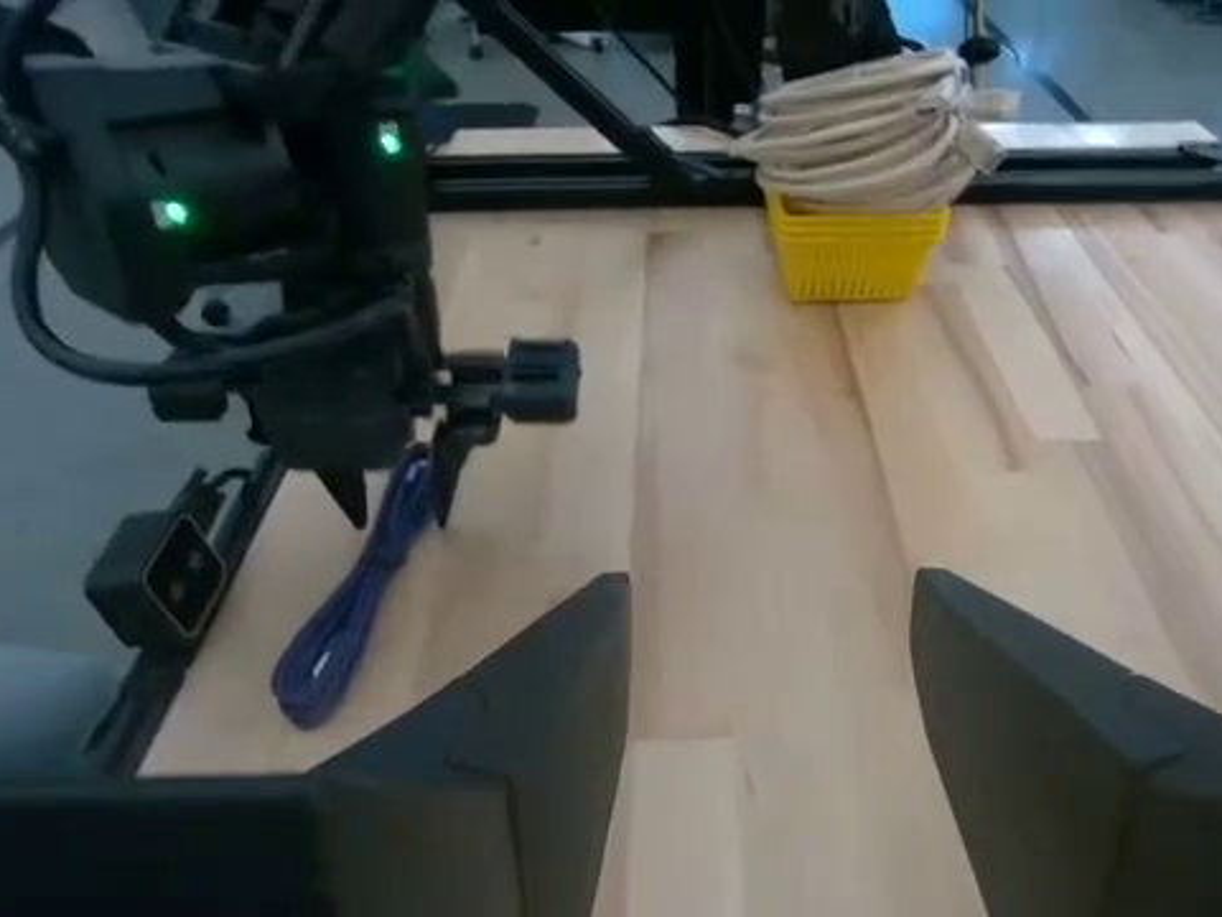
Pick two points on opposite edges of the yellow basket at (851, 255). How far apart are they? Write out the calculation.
Real size ~ 10.4 cm
Edge pixels: (778, 248), (928, 260)
Size in the image = sqrt((928 - 778)**2 + (260 - 248)**2) = 150 px
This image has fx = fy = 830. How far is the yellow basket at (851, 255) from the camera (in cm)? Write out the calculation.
Depth = focal length * real size / size in the image = 830 * 10.4 / 150 = 57.5 cm
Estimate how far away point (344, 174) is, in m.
0.29
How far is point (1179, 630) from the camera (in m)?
0.39
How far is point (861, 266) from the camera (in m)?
0.57
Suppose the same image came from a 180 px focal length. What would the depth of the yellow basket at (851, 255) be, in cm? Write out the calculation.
Depth = focal length * real size / size in the image = 180 * 10.4 / 150 = 12.5 cm
